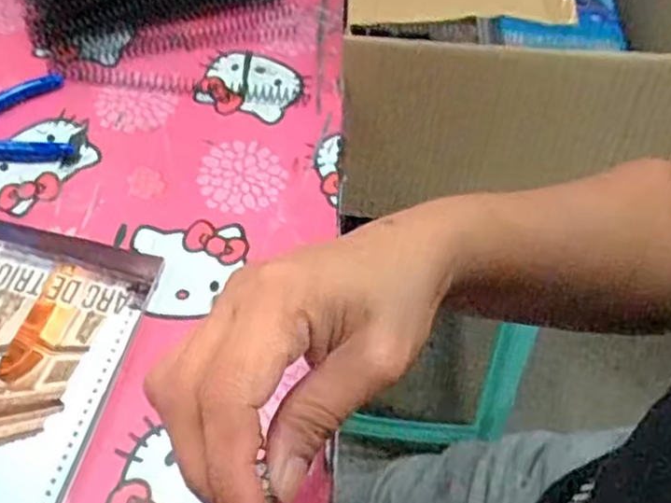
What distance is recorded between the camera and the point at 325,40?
1.955 feet

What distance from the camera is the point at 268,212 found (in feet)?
1.583

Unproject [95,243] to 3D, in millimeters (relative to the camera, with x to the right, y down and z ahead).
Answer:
(-155, -5, 448)

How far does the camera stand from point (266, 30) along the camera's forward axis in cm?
58.4

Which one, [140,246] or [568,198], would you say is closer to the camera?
[568,198]

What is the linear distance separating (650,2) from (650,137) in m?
0.605

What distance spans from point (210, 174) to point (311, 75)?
131 millimetres

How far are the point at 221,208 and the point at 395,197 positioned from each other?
0.640 ft

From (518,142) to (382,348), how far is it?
0.392 m

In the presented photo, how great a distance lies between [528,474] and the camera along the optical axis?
1.566ft

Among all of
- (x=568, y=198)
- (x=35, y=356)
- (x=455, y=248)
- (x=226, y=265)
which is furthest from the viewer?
(x=226, y=265)

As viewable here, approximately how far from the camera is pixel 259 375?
21.2 centimetres

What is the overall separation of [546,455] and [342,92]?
0.295 m

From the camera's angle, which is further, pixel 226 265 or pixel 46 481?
pixel 226 265

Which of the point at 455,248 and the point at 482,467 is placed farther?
the point at 482,467

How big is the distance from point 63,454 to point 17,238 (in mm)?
154

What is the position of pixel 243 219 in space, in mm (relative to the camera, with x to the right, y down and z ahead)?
(-63, -21, 475)

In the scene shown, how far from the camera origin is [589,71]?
0.547 m

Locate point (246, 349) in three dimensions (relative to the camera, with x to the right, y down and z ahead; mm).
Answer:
(-27, 29, 214)

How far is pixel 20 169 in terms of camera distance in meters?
0.480

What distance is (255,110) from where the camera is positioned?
53.8 cm

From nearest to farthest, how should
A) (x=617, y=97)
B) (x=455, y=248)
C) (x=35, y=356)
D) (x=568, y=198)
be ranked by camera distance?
(x=455, y=248) → (x=568, y=198) → (x=35, y=356) → (x=617, y=97)

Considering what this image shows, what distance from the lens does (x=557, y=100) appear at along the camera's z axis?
560 millimetres
